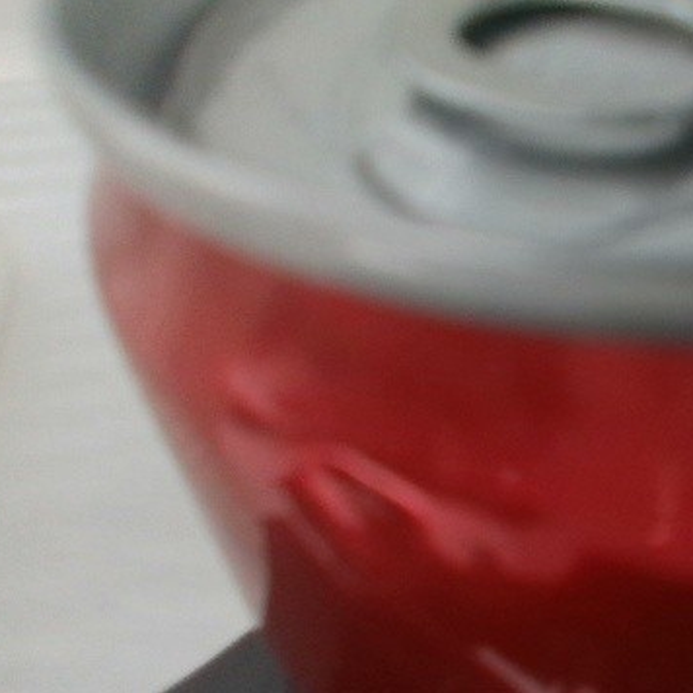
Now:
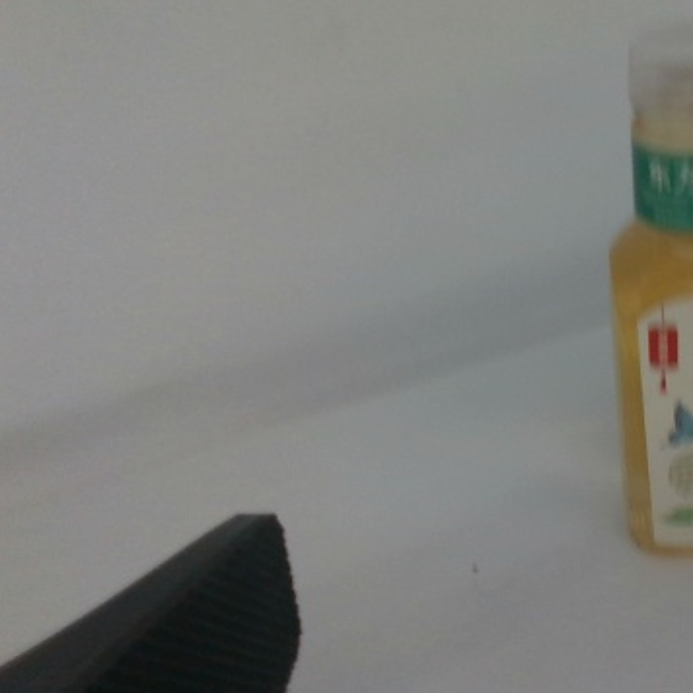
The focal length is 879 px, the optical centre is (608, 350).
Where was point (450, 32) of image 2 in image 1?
out of view
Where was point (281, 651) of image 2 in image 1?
on the gripper
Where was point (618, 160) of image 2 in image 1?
out of view
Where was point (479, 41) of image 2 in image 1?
out of view
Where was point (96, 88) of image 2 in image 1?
out of view
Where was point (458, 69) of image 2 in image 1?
out of view
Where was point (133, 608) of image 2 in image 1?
on the gripper
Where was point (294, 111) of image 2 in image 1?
out of view
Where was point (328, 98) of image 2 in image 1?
out of view
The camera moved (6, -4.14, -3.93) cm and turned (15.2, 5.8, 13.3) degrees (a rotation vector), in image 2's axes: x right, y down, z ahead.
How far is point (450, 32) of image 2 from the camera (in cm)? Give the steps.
Match in image 1: out of view, so can't triangulate
Depth ≈ 44.4 cm
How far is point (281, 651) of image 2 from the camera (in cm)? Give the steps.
Match in image 1: it moves with the camera, so can't triangulate
Depth ≈ 11.5 cm
